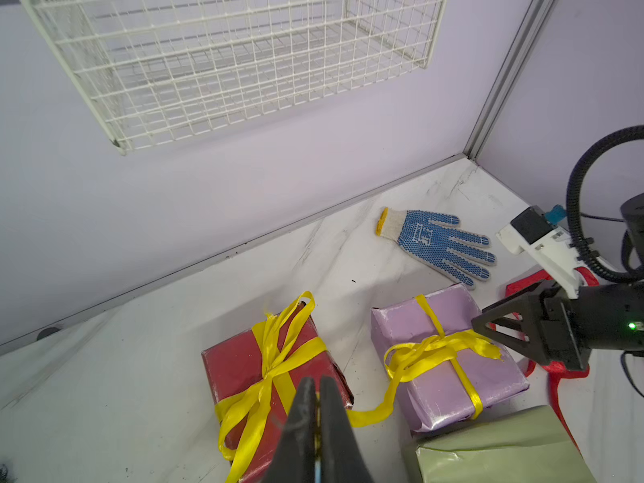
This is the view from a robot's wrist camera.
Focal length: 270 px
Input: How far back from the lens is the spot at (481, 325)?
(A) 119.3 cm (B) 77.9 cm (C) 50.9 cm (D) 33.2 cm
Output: D
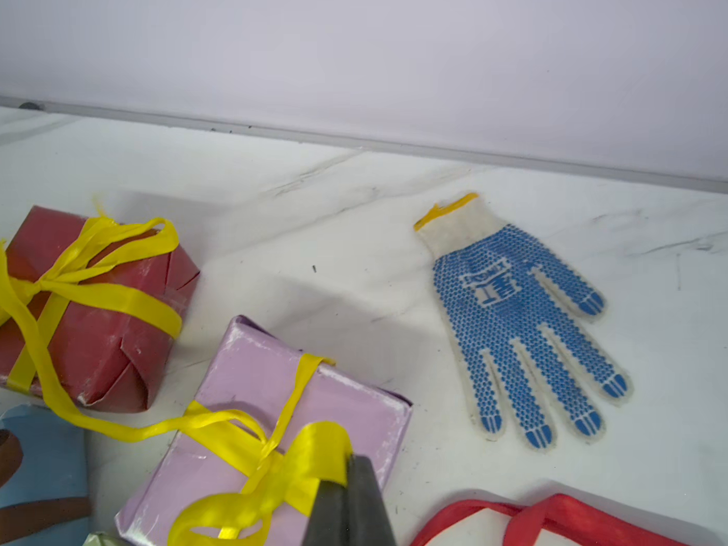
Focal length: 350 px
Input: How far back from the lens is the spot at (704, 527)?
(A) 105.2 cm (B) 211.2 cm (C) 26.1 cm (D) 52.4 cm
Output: C
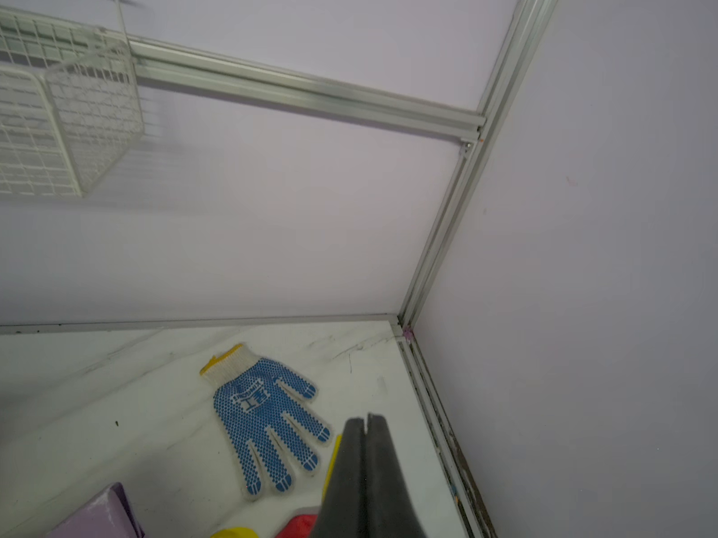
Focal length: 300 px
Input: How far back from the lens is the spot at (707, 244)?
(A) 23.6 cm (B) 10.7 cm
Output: A
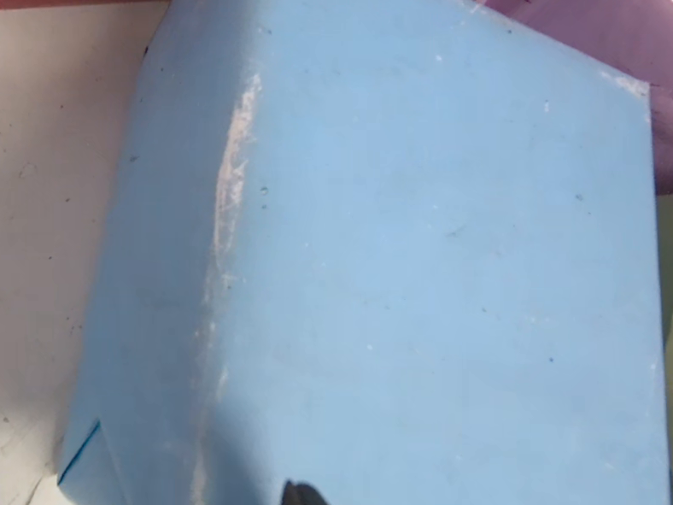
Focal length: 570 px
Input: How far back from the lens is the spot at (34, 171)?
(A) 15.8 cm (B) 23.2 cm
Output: A
